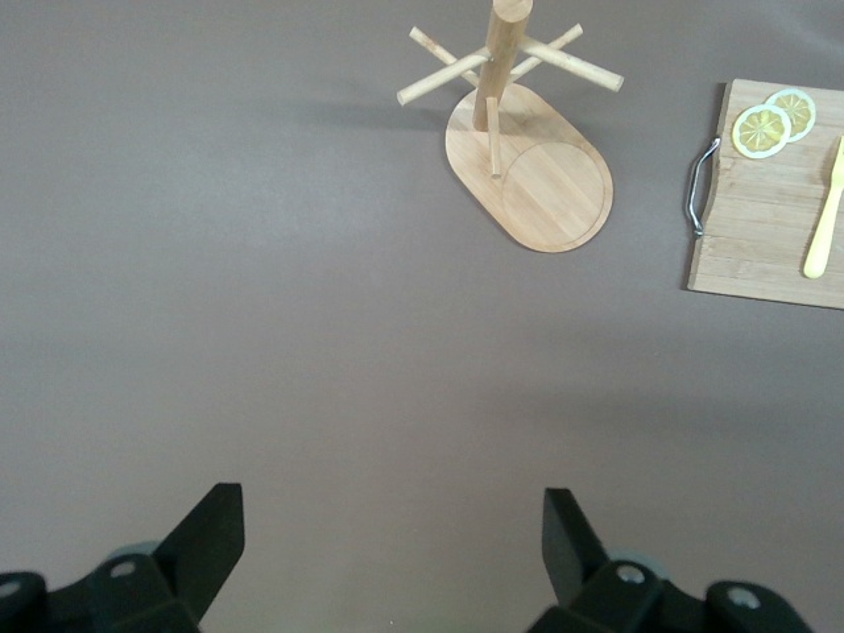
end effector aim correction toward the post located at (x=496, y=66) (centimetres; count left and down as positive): (-6.4, -23.7)
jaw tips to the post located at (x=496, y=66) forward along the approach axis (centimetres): 24.6
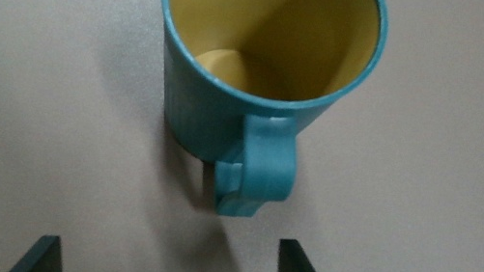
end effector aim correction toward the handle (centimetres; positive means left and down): (-3.0, -4.7)
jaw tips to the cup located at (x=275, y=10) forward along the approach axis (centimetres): 3.7
